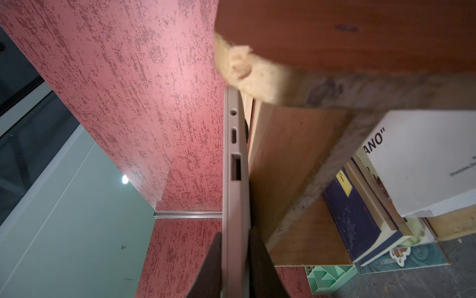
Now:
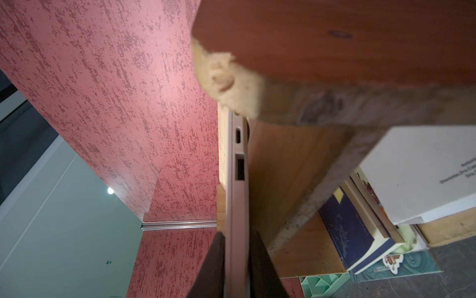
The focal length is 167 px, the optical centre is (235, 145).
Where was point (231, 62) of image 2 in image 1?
[249, 53]
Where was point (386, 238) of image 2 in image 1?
[393, 231]
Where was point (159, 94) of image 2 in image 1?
[173, 87]
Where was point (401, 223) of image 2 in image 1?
[409, 215]
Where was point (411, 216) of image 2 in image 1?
[419, 209]
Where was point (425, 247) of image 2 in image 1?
[433, 240]
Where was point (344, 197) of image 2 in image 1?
[353, 190]
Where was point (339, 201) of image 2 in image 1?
[347, 194]
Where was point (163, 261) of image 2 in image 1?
[173, 247]
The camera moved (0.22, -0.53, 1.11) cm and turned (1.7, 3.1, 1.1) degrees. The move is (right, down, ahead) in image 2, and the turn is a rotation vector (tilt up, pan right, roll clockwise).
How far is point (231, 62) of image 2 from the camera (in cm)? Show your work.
In image 1: (249, 53)
Lens distortion: small, but non-square pixels can throw off triangulation
Depth: about 4.8 cm
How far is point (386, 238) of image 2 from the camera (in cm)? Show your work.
In image 1: (393, 231)
Lens distortion: small, but non-square pixels can throw off triangulation
Depth: about 23.1 cm
